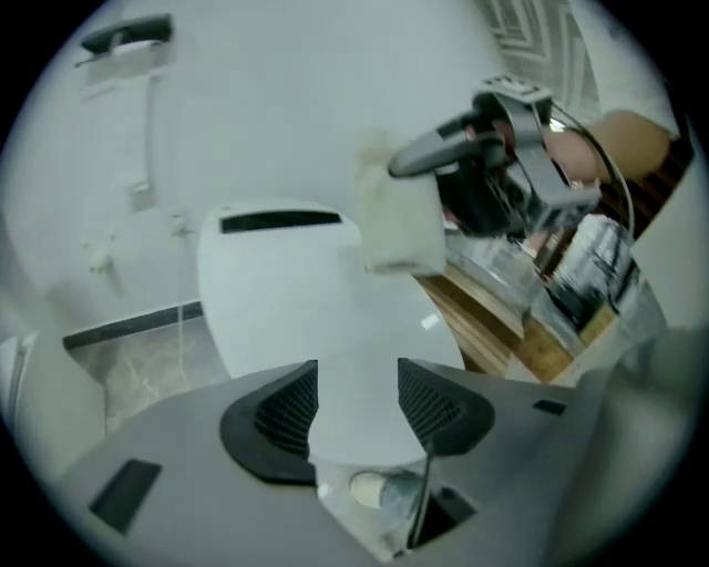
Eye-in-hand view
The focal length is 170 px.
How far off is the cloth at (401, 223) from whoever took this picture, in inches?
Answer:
approx. 6.1in
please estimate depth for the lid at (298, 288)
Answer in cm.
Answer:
approx. 25.0cm
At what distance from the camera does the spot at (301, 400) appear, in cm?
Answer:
approx. 7.3cm
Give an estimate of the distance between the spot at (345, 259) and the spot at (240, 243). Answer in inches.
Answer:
approx. 8.0in
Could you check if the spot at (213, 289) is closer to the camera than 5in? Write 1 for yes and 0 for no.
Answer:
0
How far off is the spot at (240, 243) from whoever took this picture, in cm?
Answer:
approx. 26.8cm
